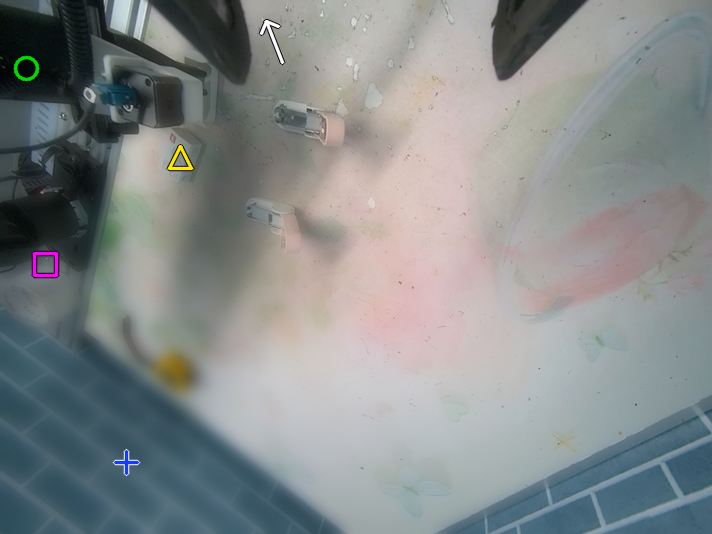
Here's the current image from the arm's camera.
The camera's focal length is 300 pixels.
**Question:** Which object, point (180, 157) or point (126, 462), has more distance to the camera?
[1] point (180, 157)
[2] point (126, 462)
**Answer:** 2

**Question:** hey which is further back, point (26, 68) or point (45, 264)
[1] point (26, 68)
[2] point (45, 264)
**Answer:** 2

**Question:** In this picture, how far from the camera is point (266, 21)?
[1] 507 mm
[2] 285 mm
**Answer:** 2

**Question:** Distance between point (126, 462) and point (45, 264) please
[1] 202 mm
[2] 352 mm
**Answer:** 2

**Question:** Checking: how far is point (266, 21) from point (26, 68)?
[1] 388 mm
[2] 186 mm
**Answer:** 2

